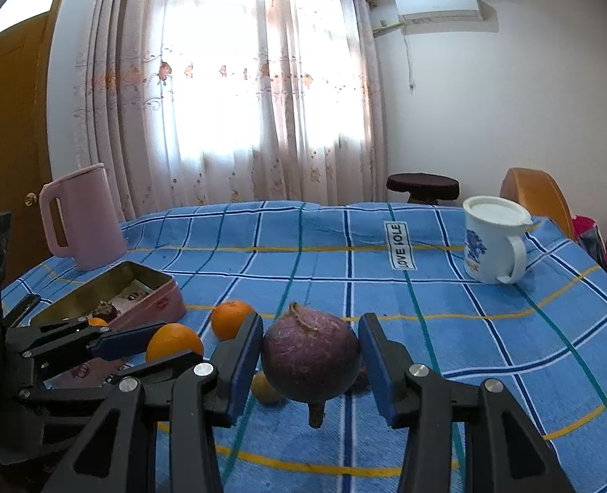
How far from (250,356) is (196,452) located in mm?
51

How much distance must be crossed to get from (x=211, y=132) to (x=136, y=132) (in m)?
0.403

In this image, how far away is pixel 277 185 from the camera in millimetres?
1501

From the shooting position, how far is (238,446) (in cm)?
14.0

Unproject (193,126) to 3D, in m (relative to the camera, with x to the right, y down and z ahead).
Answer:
(-0.538, -0.588, 1.114)

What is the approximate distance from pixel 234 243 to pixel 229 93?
3.754ft

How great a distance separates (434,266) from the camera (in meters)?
0.343

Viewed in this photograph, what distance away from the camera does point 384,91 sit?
2155mm

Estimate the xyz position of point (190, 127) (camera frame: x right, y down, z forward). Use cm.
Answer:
(-55.1, -57.8, 109.8)

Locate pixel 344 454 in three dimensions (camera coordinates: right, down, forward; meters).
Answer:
(0.026, 0.135, 0.130)

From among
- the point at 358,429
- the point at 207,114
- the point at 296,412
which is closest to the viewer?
the point at 358,429

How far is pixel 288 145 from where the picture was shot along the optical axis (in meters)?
1.532

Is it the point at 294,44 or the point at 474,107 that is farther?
the point at 474,107

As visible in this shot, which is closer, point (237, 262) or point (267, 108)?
point (237, 262)

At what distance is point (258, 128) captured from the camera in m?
1.385

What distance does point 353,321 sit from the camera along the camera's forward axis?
256 mm

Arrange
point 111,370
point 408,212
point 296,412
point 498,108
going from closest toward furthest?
1. point 296,412
2. point 111,370
3. point 408,212
4. point 498,108

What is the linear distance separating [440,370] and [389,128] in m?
2.565

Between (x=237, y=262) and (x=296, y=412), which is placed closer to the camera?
(x=296, y=412)

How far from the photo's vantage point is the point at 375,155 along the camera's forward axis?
226.3cm

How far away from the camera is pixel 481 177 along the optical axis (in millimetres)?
1879

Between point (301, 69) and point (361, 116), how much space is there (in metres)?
0.759

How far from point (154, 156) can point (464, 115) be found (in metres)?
2.348
